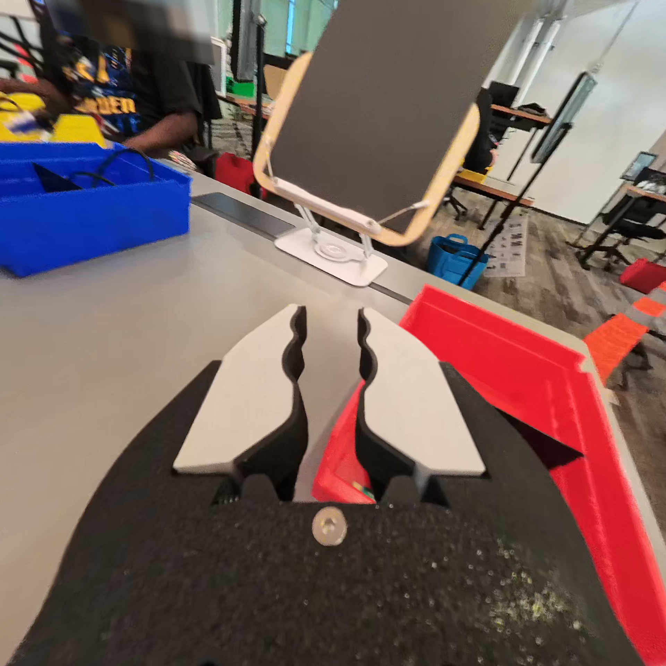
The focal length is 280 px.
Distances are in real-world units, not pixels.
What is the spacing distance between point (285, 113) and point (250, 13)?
2.279ft

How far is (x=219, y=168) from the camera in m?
2.45

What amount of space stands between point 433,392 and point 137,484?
0.247 ft

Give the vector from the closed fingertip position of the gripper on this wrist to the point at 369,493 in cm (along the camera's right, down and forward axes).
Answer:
(3.6, 16.3, 12.3)

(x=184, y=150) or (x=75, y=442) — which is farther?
(x=184, y=150)

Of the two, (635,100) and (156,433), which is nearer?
(156,433)

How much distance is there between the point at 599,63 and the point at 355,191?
21.432 ft

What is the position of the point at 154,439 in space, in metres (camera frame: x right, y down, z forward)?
(-0.043, 0.026, 0.067)

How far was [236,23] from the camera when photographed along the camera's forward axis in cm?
78.9

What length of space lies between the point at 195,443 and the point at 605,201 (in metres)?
7.33

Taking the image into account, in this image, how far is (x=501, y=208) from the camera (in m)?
4.42

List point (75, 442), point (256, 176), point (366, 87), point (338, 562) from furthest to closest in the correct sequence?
point (256, 176)
point (366, 87)
point (75, 442)
point (338, 562)

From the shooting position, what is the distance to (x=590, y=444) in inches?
10.26

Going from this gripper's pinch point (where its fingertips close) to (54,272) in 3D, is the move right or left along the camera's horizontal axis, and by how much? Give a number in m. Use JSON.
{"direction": "left", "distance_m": 0.392}

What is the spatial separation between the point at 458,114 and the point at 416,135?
6.3 centimetres

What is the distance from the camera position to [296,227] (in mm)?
703

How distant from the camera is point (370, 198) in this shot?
45.4 centimetres

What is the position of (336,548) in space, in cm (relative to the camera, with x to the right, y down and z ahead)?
(0.1, 3.6, 4.7)

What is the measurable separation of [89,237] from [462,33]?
63.6 centimetres

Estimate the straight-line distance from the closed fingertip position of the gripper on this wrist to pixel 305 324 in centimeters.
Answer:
2.5

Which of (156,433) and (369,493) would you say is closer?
(156,433)

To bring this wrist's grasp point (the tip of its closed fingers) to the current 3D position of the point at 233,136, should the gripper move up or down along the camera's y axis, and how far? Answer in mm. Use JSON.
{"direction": "up", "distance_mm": 2716}

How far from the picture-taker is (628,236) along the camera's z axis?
3396 millimetres

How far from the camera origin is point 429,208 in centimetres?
43.3

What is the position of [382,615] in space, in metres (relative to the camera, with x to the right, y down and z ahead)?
(0.007, 0.040, 0.040)

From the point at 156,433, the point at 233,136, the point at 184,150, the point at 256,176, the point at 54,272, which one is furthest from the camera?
the point at 233,136

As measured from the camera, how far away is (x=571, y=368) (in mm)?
346
